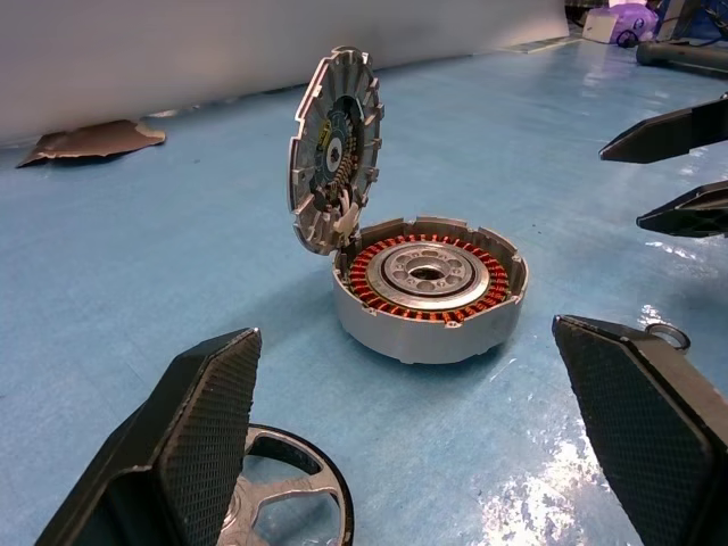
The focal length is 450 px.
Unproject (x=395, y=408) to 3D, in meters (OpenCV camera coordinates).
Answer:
(0.015, 0.060, 0.205)

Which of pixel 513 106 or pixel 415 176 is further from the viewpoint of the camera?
pixel 513 106

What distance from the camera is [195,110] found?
1.672ft

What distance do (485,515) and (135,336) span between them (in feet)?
0.625

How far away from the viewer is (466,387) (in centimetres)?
21.7

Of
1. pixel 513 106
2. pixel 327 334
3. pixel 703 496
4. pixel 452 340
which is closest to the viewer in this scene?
pixel 703 496

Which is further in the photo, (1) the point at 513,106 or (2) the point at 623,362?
(1) the point at 513,106

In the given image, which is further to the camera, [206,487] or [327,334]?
[327,334]

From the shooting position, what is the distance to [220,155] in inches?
16.66

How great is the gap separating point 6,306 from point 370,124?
22.8 cm

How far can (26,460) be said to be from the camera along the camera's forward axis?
181mm

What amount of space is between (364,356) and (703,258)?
256mm

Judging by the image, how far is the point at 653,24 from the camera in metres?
0.826

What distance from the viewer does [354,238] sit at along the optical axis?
0.244 meters

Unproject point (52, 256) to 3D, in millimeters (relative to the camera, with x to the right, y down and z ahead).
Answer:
(-204, -15, 290)

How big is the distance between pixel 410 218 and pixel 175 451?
286 mm

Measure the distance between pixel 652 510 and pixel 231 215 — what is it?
31.4 centimetres

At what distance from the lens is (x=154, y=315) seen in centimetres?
25.0

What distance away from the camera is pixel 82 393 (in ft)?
0.681

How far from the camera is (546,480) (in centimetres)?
17.6

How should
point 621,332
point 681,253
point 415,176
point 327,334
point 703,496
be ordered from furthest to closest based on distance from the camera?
point 415,176 → point 681,253 → point 327,334 → point 621,332 → point 703,496

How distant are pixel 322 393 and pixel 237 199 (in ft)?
0.670

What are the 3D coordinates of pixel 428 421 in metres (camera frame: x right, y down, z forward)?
(0.029, 0.064, 0.199)
